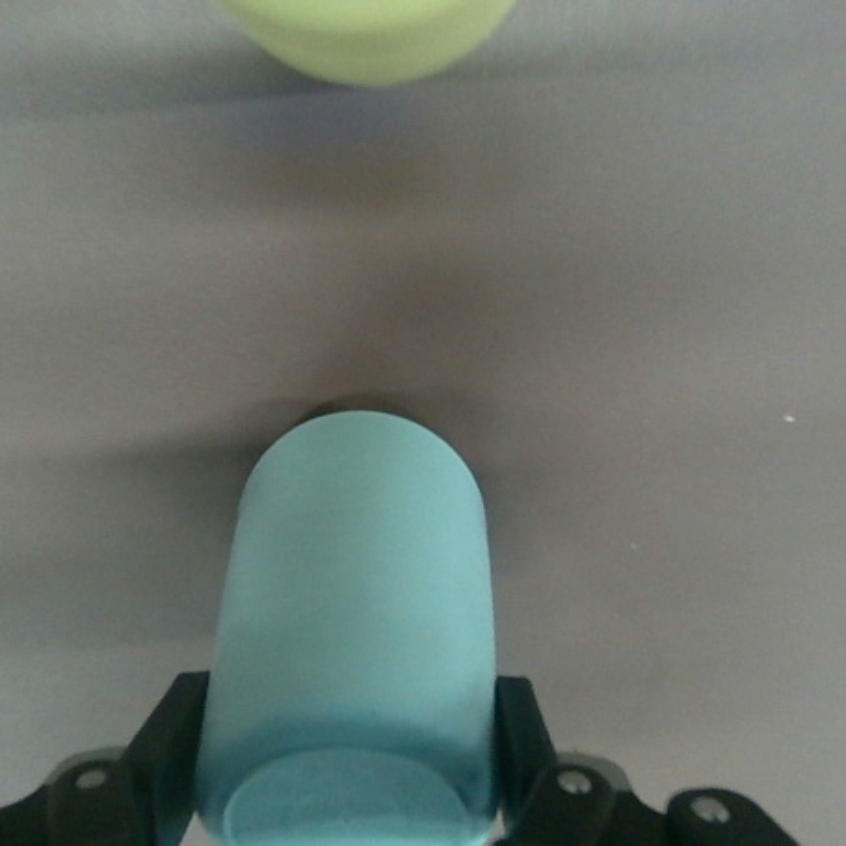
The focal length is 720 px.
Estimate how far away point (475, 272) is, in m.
0.180
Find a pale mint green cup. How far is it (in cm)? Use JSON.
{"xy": [346, 766], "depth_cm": 12.0}
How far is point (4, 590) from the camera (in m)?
0.226
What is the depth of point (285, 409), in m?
0.197
